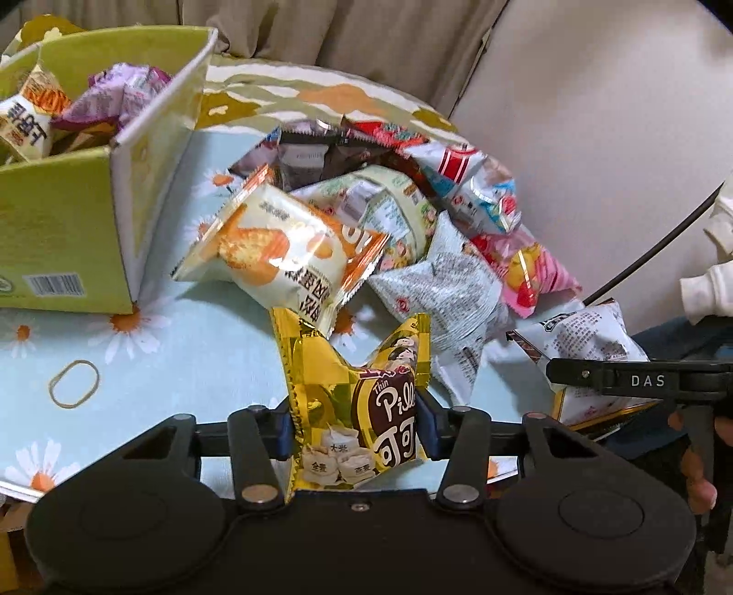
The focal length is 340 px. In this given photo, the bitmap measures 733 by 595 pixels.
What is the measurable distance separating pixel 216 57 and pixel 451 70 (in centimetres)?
99.5

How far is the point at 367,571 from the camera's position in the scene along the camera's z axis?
42 mm

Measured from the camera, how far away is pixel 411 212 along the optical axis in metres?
0.25

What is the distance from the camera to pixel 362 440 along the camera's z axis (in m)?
0.12

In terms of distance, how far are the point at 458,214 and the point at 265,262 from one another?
0.656 ft

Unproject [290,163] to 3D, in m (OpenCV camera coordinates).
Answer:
(-0.053, -0.120, 0.241)

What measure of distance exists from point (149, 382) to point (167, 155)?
0.16 metres

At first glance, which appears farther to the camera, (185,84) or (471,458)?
(185,84)

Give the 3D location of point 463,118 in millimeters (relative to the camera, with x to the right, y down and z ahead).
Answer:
(461, -886, 1273)

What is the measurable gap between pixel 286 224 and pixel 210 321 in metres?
0.08

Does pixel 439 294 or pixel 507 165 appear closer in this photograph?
pixel 439 294

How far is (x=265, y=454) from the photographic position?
0.08m

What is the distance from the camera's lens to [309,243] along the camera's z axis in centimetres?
19.5

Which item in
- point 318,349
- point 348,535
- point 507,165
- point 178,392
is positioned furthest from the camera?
point 507,165

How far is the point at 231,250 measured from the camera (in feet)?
0.61

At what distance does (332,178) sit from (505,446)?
0.24m

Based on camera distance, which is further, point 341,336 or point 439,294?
point 341,336

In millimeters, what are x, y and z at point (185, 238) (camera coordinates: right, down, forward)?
(-138, -64, 240)

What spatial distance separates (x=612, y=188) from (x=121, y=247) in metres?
1.02

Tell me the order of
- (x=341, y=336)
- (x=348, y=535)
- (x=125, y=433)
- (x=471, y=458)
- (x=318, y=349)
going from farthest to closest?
(x=341, y=336)
(x=125, y=433)
(x=318, y=349)
(x=471, y=458)
(x=348, y=535)

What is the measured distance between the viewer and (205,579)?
3.7 cm

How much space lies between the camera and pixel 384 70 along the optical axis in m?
1.19

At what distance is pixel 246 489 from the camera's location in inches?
2.43
